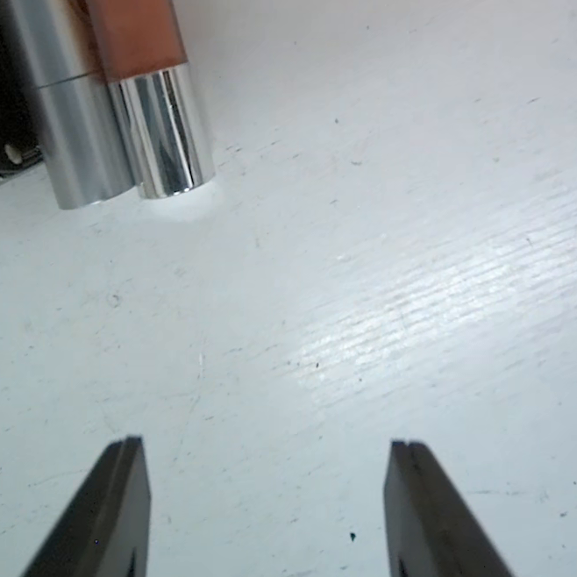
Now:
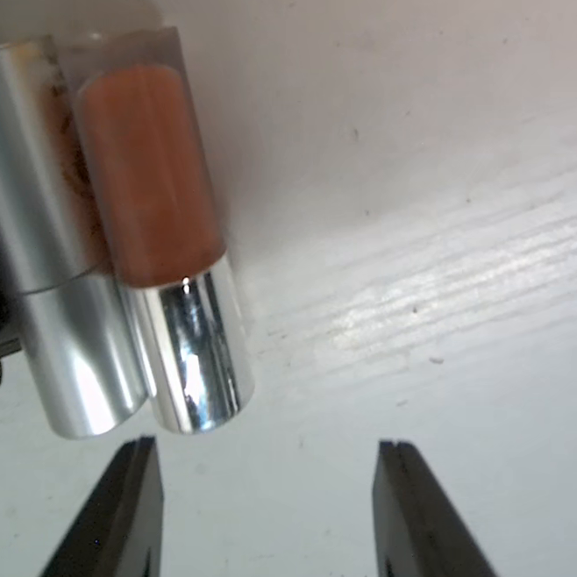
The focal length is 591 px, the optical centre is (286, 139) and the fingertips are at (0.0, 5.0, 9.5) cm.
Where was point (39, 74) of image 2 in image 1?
out of view
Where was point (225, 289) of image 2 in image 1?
[186, 91]
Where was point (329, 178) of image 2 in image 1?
[263, 16]
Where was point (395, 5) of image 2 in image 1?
out of view
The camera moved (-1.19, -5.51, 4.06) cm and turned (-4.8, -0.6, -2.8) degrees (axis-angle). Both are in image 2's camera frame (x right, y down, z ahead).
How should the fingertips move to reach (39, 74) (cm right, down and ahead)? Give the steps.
In image 1: out of view, so can't triangulate
Estimated depth: about 10.7 cm
Right of the camera = (x - centre x) * depth / focal length = (39 - 286) * 10.7 / 591 = -4.5 cm
Down from the camera = (y - centre y) * depth / focal length = (74 - 139) * 10.7 / 591 = -1.2 cm
Offset = (right, down, depth) - fingertips = (-4.5, -1.2, 10.7) - (0.0, 5.0, 9.5) = (-4.5, -6.2, 1.2) cm
Between the fingers? no
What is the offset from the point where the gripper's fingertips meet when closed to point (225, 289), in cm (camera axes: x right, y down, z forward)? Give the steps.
In image 1: (186, 91)
Lens distortion: small
Corrected for the turn = (186, 91) rotated by (4.8, 0.6, 2.8) degrees = (195, 36)
Shift in y = 36 - 289 = -253 px
Pixels from centre = 36 - 139 = -103 px
Depth = (focal length * move down - pixels from centre * move ahead) / shift = (591 * (-5.51) - (-103) * 4.06) / (-253) = (-3256.41 - (-418.18)) / (-253) = -2838.23 / (-253) = 11.2 cm
Right of the camera: about -1.1 cm
Down from the camera: about 2.7 cm
Offset = (right, down, depth) - fingertips = (-1.1, 2.7, 11.2) - (0.0, 5.0, 9.5) = (-1.1, -2.3, 1.7) cm
Between the fingers? no
